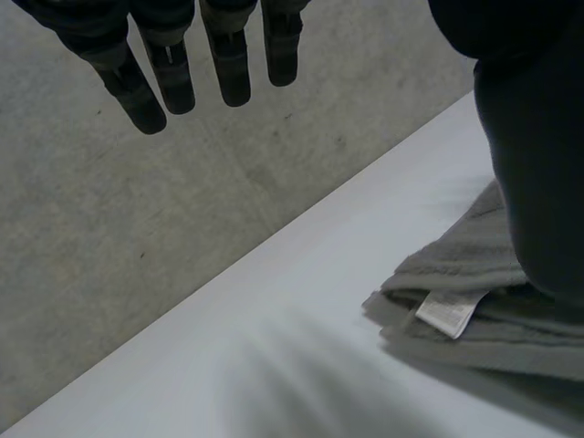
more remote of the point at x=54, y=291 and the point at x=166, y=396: the point at x=54, y=291
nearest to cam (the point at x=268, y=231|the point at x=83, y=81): the point at x=83, y=81
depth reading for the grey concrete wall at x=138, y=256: 570 millimeters
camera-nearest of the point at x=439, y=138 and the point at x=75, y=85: the point at x=75, y=85
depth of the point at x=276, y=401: 279 millimeters
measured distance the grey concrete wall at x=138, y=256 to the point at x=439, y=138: 559 millimeters
